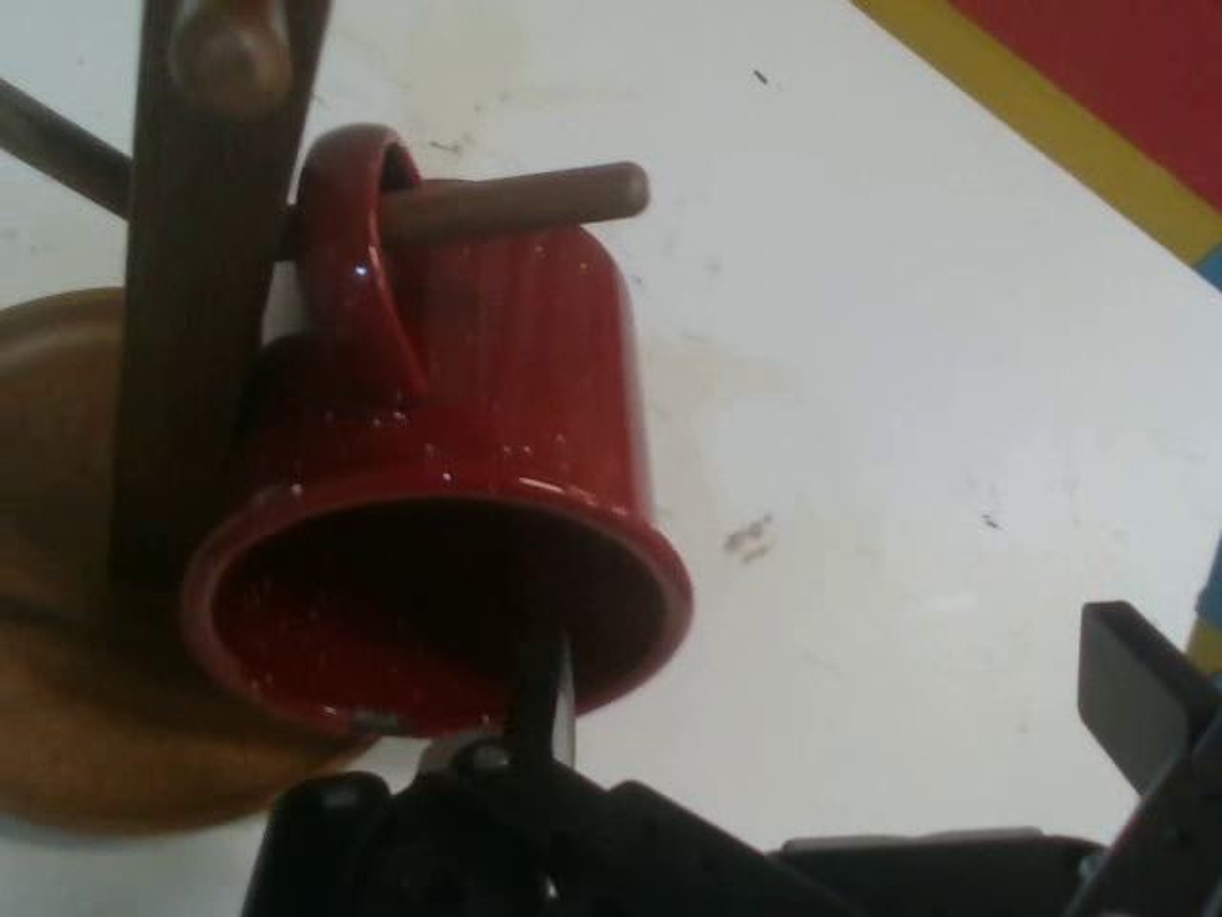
<question>What's the physical length of the low peg located at (x=514, y=197)? Measure in cm. Say it as you would aloud.</question>
<answer>five centimetres</answer>
<question>Please tell me the depth of the low peg located at (x=514, y=197) as seen from the camera. Measure in cm. Say it as you would aloud.</question>
<answer>twenty centimetres</answer>
